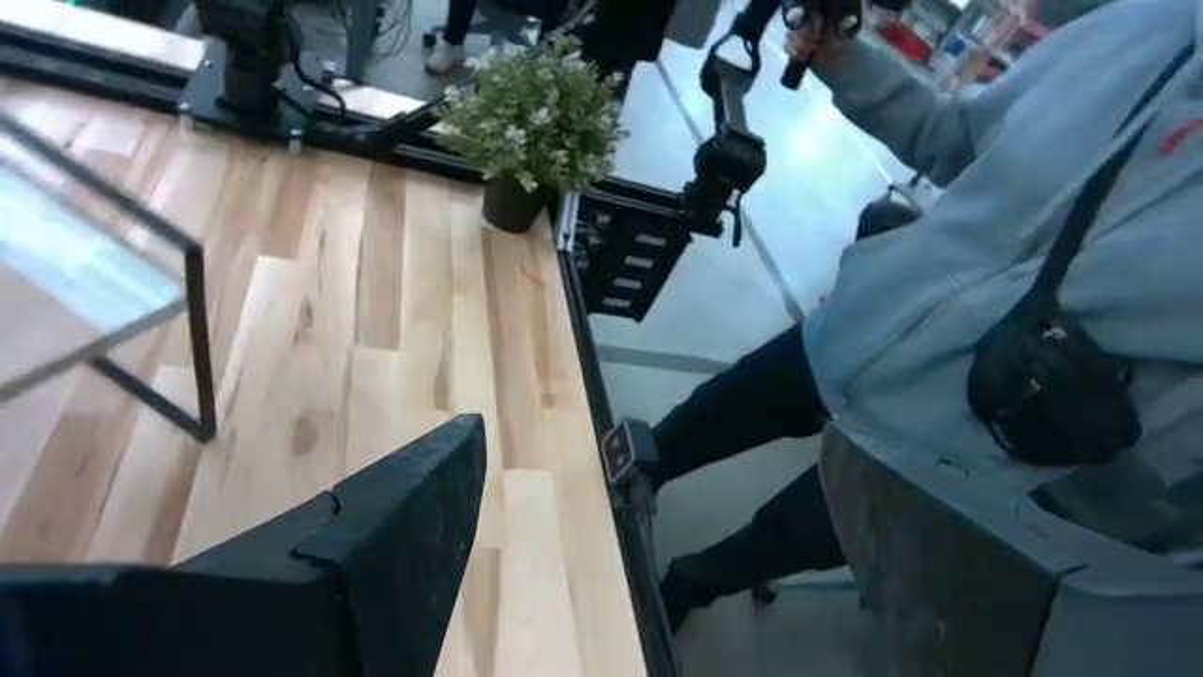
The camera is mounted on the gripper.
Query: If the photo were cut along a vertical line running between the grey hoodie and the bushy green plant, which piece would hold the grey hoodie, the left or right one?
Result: right
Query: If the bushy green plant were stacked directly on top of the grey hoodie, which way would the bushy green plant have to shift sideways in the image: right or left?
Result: right
